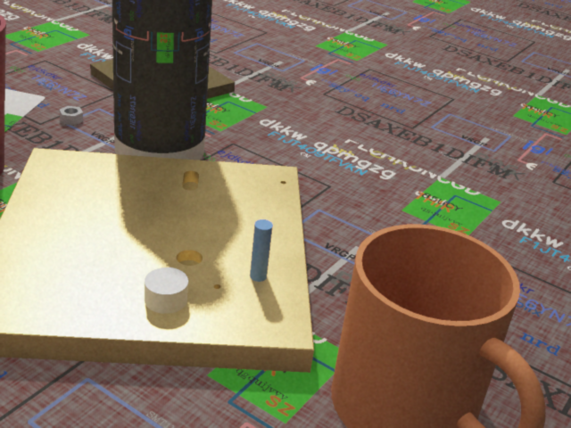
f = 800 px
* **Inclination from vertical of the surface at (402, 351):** 0 deg
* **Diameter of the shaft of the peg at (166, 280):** 2.3 cm
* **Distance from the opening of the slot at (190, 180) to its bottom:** 0.9 cm
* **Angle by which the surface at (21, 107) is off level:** 0 deg
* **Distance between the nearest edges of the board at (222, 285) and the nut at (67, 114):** 6.8 cm
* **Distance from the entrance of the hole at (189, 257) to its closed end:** 0.8 cm
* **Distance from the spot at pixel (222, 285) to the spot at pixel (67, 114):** 24.6 cm
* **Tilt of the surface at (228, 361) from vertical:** 0 deg
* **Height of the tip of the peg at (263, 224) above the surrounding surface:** 3.6 cm
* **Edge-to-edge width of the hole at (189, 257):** 1.5 cm
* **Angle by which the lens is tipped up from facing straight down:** 57 deg
